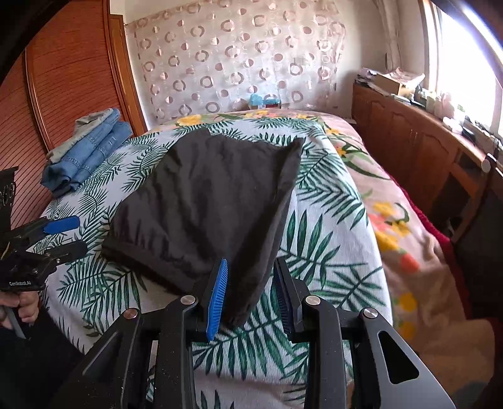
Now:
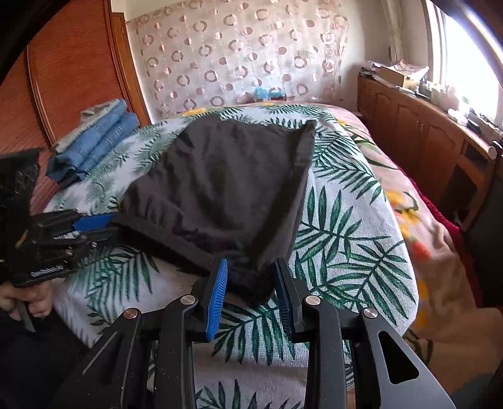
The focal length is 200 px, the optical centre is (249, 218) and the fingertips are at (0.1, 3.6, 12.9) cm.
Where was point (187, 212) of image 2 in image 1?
[173, 238]
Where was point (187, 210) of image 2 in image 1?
[173, 236]
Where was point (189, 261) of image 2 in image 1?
[174, 285]
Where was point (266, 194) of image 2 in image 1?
[247, 217]
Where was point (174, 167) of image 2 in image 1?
[162, 188]
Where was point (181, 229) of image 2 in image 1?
[167, 255]
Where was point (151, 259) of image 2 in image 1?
[140, 278]
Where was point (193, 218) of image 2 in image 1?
[178, 244]
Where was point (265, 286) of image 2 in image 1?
[240, 308]
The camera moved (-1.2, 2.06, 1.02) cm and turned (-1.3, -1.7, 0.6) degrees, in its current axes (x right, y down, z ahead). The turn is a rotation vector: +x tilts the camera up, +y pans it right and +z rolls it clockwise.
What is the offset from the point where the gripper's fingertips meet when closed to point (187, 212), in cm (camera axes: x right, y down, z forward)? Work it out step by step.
Same point in image 1: (173, 238)
Lens distortion: small
With the camera's turn undone = (173, 238) rotated by (1.3, 1.7, -0.6) degrees = (180, 234)
Shift in y = 234 − 212 = 22 px
Pixels from centre = 234 − 218 = 16 px
Depth = (focal length × move down − pixels from centre × move ahead) ÷ shift = (200 × 2.06 − 16 × 1.02) ÷ 22 = (412 − 16.32) ÷ 22 = 395.68 ÷ 22 = 18.0 cm
Right of the camera = (x − centre x) × depth ÷ focal length = (187 − 249) × 18.0 ÷ 200 = -5.6 cm
Down from the camera = (y − centre y) × depth ÷ focal length = (212 − 218) × 18.0 ÷ 200 = -0.5 cm
From the fingertips = (right, down, depth) − fingertips = (-5.6, -0.5, 18.0) − (0.1, 3.6, 12.9) = (-5.7, -4.1, 5.1) cm
Would closing now pinch that exact spot? no
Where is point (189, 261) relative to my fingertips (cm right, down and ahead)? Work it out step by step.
Same point in image 1: (174, 285)
Lens distortion: too large to triangulate
Estimated depth ≈ 15.2 cm
Right of the camera ≈ -4.8 cm
Down from the camera ≈ 3.4 cm
From the fingertips = (right, down, depth) − fingertips = (-4.8, 3.4, 15.2) − (0.1, 3.6, 12.9) = (-4.9, -0.2, 2.3) cm
Would closing now pinch that exact spot? no
